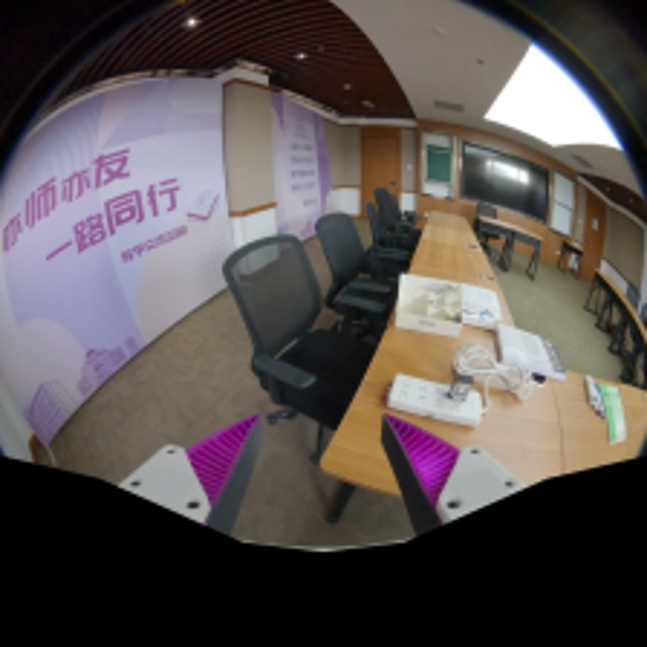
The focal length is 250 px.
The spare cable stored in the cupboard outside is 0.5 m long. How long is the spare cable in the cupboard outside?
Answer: 0.5 m
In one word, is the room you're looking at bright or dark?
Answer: Bright
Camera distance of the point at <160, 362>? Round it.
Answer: 5 ft
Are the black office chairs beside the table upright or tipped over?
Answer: They're upright
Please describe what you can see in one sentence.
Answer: A meeting room with a long wooden table holding a power strip, a white box, cables and papers, with black mesh chairs alongside, purple posters with Chinese text on the left, and a gripper's two fingers in front.
